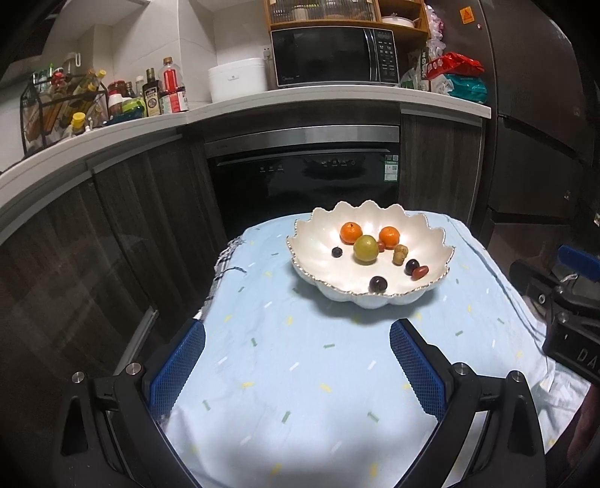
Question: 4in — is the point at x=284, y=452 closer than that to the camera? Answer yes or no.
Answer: No

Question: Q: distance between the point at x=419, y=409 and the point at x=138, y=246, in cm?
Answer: About 54.5cm

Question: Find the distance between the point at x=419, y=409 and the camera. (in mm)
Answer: About 187mm

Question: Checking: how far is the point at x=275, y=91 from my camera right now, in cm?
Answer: About 47.9cm

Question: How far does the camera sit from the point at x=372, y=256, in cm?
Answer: About 38.7cm

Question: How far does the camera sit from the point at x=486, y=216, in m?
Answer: About 0.599m

